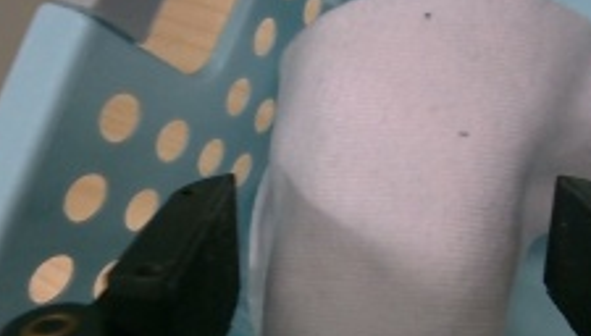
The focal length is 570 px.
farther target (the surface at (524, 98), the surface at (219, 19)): the surface at (219, 19)
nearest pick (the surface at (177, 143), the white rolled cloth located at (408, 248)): the white rolled cloth located at (408, 248)
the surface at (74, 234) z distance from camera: 10.3 cm
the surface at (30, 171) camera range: 9.2 cm
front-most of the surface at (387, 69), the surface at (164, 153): the surface at (387, 69)
